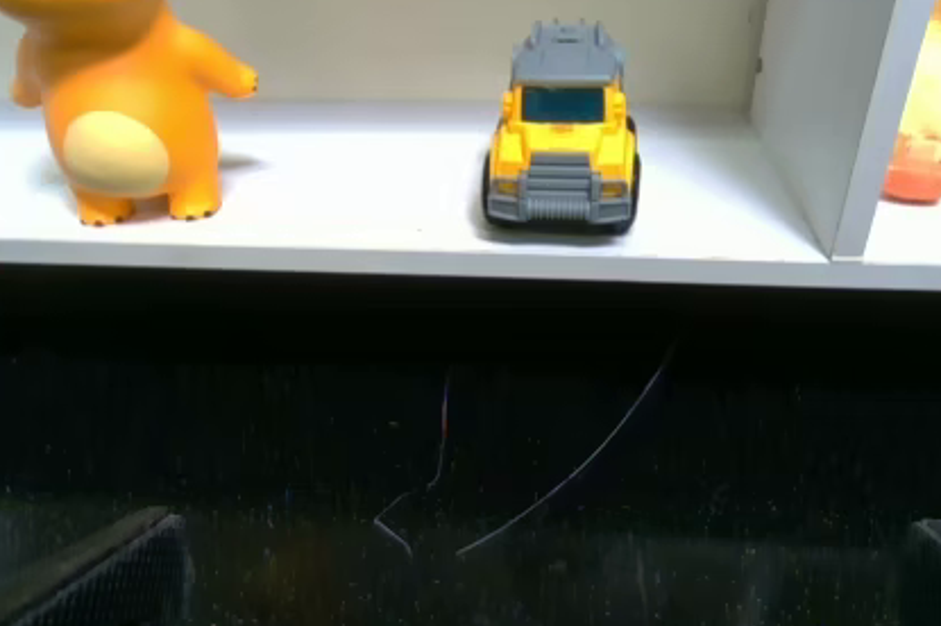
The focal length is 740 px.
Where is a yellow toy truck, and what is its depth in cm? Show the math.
Location: (561, 168)
Endpoints: (562, 26), (562, 225)
Size in the image = 225 - 26 = 199 px
Real size ~ 8.0 cm
Depth = focal length * real size / size in the image = 740 * 8.0 / 199 = 29.7 cm
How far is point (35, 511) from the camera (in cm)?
30.7
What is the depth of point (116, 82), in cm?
28.8
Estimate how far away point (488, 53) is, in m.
0.454
